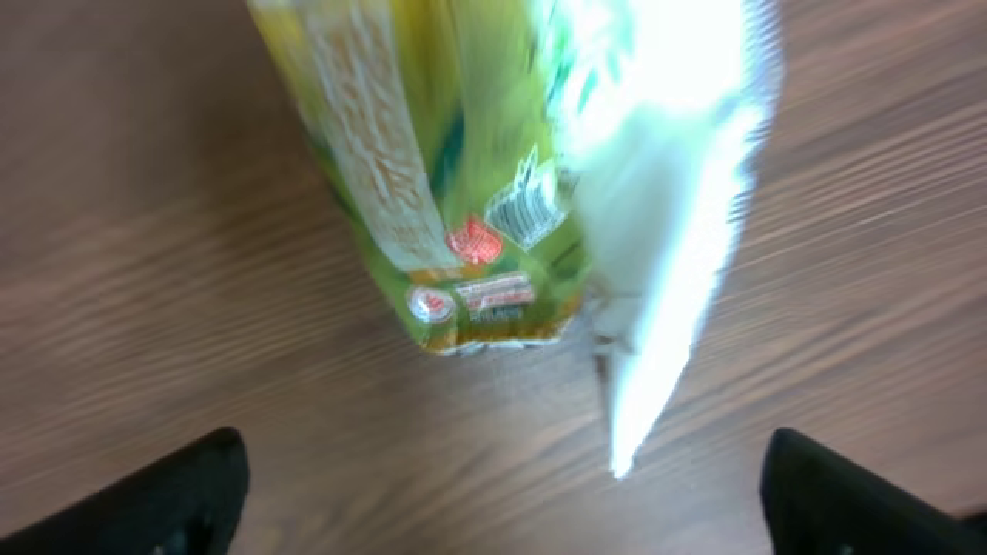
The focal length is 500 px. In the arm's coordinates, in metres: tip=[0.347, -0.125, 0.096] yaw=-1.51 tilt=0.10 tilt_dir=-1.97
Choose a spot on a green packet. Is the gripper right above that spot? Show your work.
Green packet: pixel (412, 74)
Where the gripper would land: (474, 294)
Offset right in the image: about -0.013 m
Offset up in the image: about 0.061 m
Image right, in the arm's axes = (cos(yaw), sin(yaw)) = (cos(-1.51), sin(-1.51)) = (0.061, -0.998)
Image up, in the arm's axes = (-sin(yaw), cos(yaw)) = (0.998, 0.061)
Move = offset right * image right + offset up * image up = -0.013 * (0.061, -0.998) + 0.061 * (0.998, 0.061) = (0.060, 0.017) m
New position = tip + move = (0.347, -0.125) + (0.060, 0.017) = (0.407, -0.108) m
Length of the move = sqrt(0.060^2 + 0.017^2) = 0.062 m
Lined up (within 0.02 m)? 0.062 >= 0.02, so no
